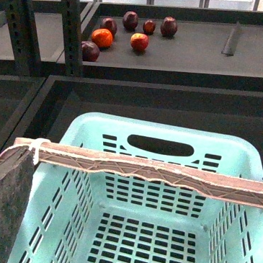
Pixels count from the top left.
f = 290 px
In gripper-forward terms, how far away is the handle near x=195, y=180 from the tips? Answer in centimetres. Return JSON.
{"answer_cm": 11.2}
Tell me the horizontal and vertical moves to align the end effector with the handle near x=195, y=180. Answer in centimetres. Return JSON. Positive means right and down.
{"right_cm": 5.8, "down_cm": 13.1}
